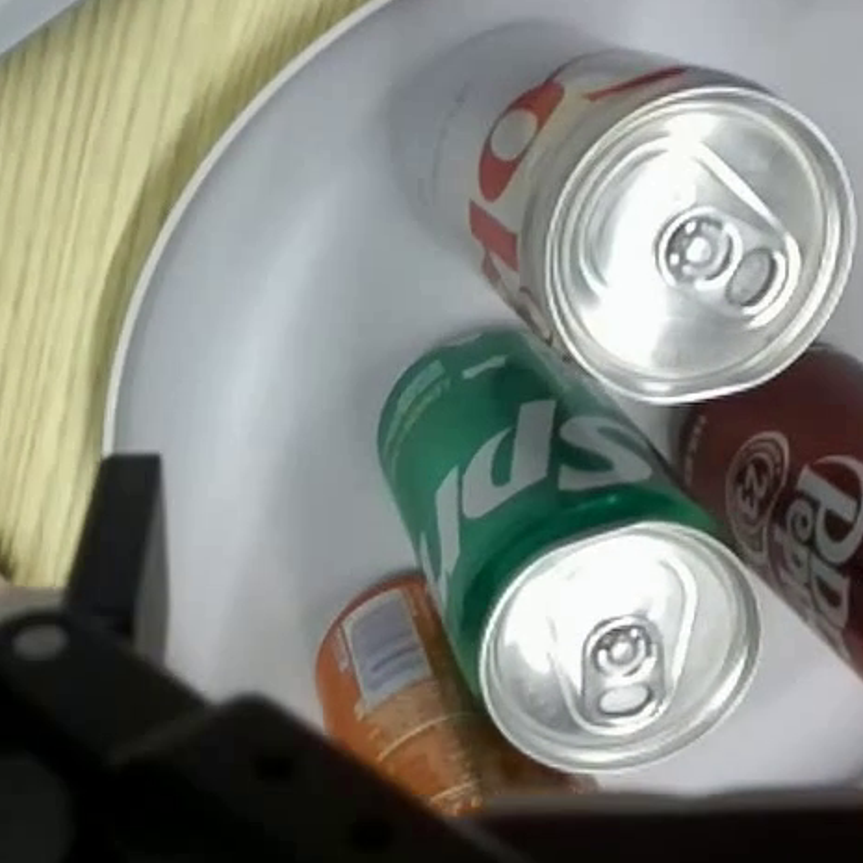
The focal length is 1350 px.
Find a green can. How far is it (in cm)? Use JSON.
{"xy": [589, 579], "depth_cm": 24.5}
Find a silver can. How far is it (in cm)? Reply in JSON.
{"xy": [630, 184], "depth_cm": 22.3}
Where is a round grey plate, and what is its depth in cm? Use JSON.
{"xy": [301, 286], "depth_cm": 32.8}
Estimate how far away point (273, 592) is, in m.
0.35
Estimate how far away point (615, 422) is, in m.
0.28
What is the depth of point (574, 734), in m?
0.26
